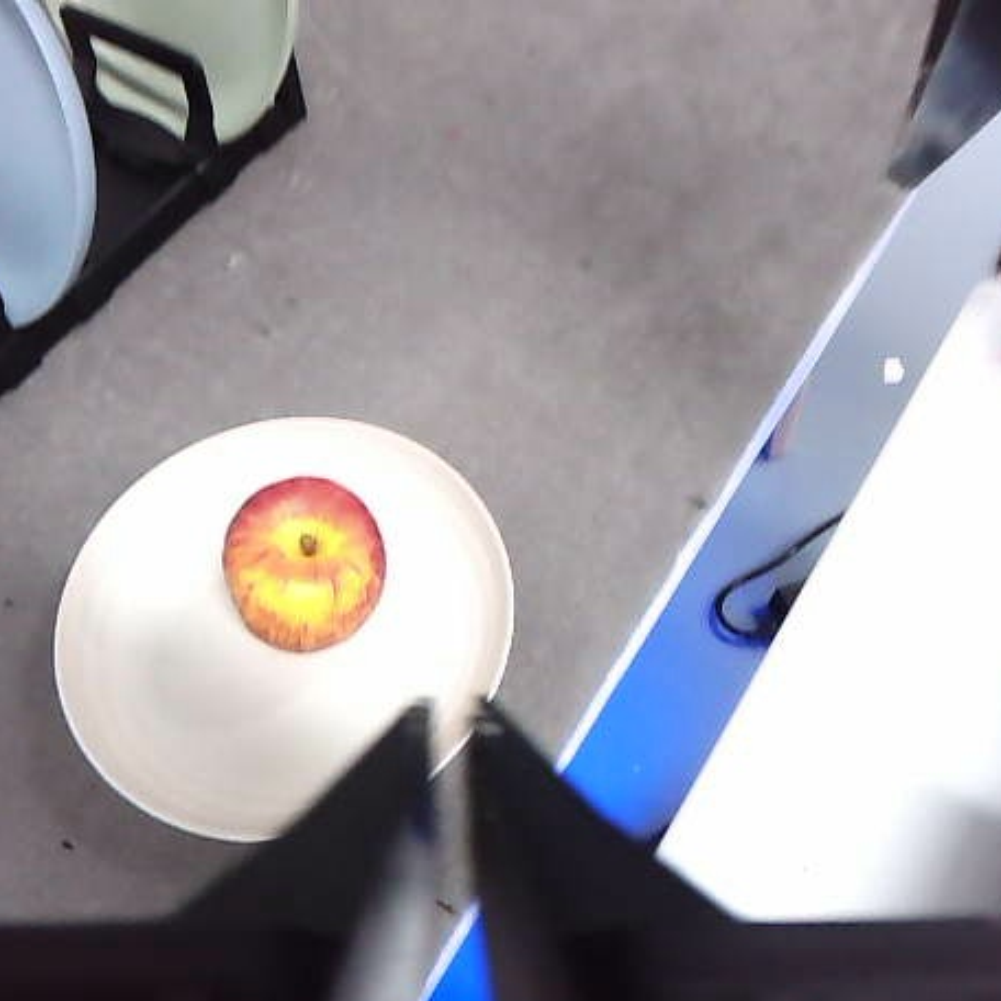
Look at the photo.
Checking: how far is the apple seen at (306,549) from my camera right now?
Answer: 43.8 cm.
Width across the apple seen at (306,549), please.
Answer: 7.0 cm.
